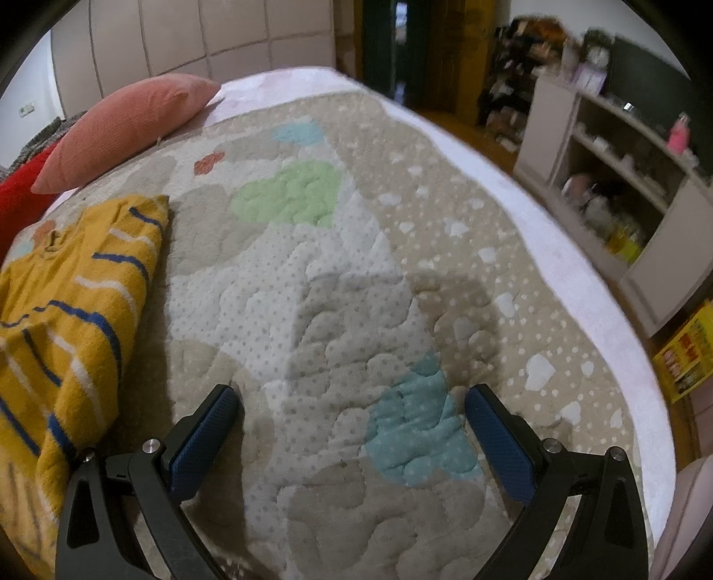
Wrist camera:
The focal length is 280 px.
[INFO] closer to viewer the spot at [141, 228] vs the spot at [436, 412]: The spot at [436, 412]
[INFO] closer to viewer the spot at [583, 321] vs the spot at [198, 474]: The spot at [198, 474]
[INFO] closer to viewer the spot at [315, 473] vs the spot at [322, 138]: The spot at [315, 473]
